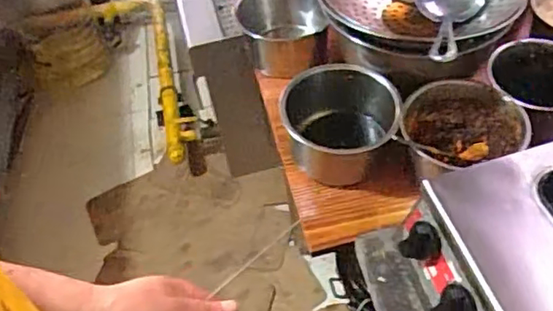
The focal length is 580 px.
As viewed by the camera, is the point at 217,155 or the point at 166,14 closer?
the point at 217,155

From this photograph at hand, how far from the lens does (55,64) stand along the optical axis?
2116 millimetres

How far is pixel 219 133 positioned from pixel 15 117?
2.676ft

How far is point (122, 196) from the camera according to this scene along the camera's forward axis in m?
1.912

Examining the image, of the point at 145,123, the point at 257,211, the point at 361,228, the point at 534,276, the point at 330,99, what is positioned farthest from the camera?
the point at 145,123

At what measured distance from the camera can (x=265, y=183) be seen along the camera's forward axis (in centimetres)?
172.4

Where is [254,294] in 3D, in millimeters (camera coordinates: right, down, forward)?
(-54, 374, 1617)

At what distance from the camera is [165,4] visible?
7.055 feet

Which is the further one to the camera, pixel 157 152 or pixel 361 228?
pixel 157 152

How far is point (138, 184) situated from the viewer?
1.883 meters

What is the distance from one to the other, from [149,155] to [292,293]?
701 mm

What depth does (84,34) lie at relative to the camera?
2.107m

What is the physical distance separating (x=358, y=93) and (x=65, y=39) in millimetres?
1570

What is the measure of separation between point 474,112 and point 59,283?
51.8 centimetres

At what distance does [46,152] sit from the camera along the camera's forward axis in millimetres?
2106

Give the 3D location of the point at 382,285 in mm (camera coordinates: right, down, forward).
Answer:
(121, 146, 658)

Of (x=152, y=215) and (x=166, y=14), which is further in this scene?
(x=166, y=14)

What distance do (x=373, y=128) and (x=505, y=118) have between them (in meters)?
0.190

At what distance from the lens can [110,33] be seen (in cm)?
216.6

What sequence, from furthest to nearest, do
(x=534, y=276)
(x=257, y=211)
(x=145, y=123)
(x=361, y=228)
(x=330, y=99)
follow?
(x=145, y=123), (x=257, y=211), (x=330, y=99), (x=361, y=228), (x=534, y=276)

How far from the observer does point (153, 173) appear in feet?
6.096

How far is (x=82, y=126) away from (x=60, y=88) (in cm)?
15.2

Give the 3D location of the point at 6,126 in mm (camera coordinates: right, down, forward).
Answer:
(-906, -102, 2077)
